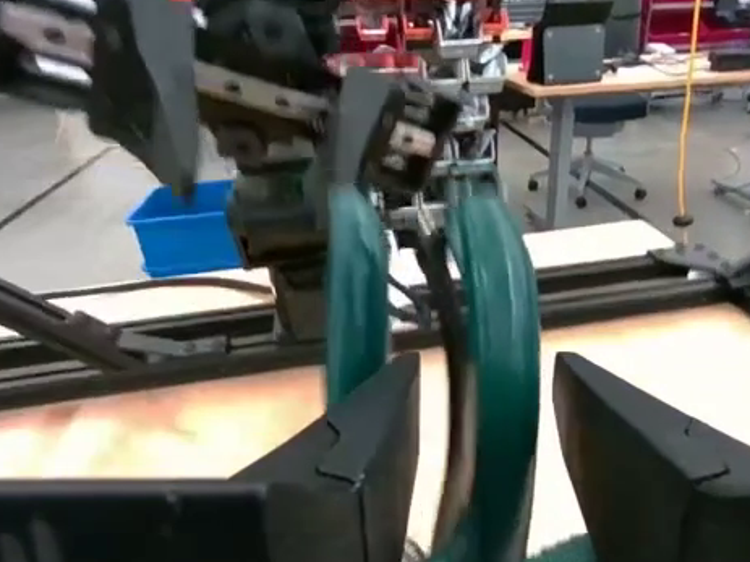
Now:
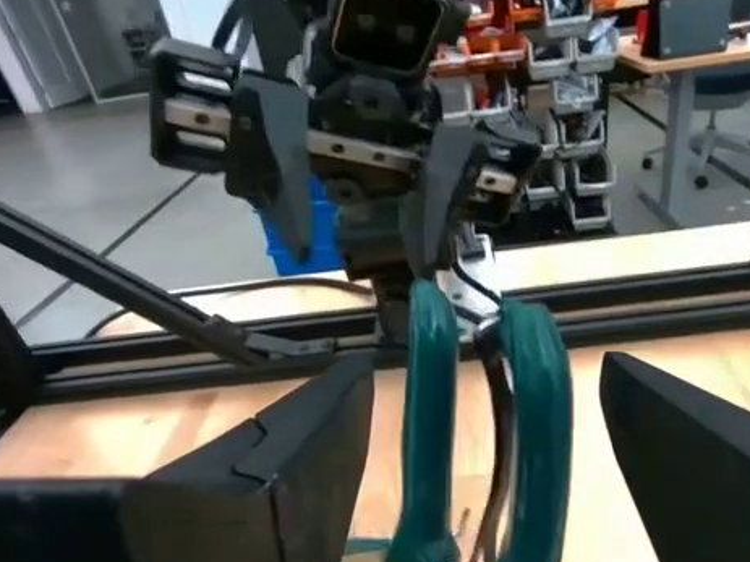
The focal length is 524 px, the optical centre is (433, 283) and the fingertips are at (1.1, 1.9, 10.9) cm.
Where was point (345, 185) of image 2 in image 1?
[242, 136]
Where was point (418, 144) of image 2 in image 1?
[326, 89]
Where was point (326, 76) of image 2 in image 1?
[215, 0]
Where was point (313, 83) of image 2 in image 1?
[199, 6]
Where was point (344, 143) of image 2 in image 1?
[240, 81]
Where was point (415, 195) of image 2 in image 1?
[323, 150]
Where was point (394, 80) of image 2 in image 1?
[299, 12]
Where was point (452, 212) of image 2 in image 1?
[366, 167]
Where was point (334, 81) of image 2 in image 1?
[226, 5]
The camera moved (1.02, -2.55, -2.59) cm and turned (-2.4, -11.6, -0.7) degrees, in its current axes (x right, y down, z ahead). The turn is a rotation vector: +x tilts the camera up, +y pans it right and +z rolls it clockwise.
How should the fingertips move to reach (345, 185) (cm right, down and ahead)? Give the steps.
In image 1: (242, 136)
Lens distortion: small
Without the rotation = (242, 136) rotated by (2.4, 11.6, 0.7) degrees = (356, 118)
Disparity in y = 118 - 185 = -67 px
Pixels from centre = 118 - 283 = -165 px
Depth = (focal length × move down - pixels from centre × move ahead) / disparity = (524 × (-2.55) - (-165) × (-2.59)) / (-67) = (-1336.2 - 427.35) / (-67) = -1763.55 / (-67) = 26.3 cm
Right of the camera = (x - centre x) × depth / focal length = (345 - 433) × 26.3 / 524 = -4.4 cm
Down from the camera = (y - centre y) × depth / focal length = (185 - 283) × 26.3 / 524 = -4.9 cm
Offset = (right, down, depth) - fingertips = (-4.4, -4.9, 26.3) - (1.1, 1.9, 10.9) = (-5.5, -6.8, 15.4) cm
Would the fingertips close on that exact spot? no
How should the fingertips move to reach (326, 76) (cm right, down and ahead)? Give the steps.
In image 1: (215, 0)
Lens distortion: small
Without the rotation = (215, 0) rotated by (2.4, 11.6, 0.7) degrees = (331, -13)
Disparity in y = -13 - 76 = -89 px
Pixels from centre = -13 - 283 = -296 px
Depth = (focal length × move down - pixels from centre × move ahead) / disparity = (524 × (-2.55) - (-296) × (-2.59)) / (-89) = (-1336.2 - 766.64) / (-89) = -2102.84 / (-89) = 23.6 cm
Right of the camera = (x - centre x) × depth / focal length = (326 - 433) × 23.6 / 524 = -4.8 cm
Down from the camera = (y - centre y) × depth / focal length = (76 - 283) × 23.6 / 524 = -9.3 cm
Offset = (right, down, depth) - fingertips = (-4.8, -9.3, 23.6) - (1.1, 1.9, 10.9) = (-5.9, -11.2, 12.7) cm
Would the fingertips close on that exact spot? no
